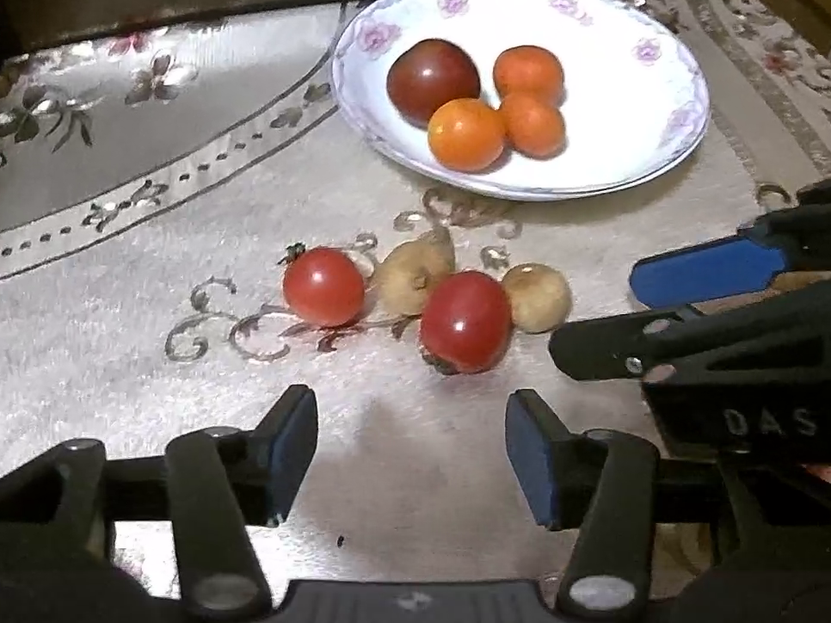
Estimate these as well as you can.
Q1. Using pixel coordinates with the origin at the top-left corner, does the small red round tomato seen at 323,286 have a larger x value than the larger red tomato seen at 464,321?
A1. No

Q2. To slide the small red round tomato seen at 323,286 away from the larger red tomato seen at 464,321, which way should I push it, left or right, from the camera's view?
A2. Left

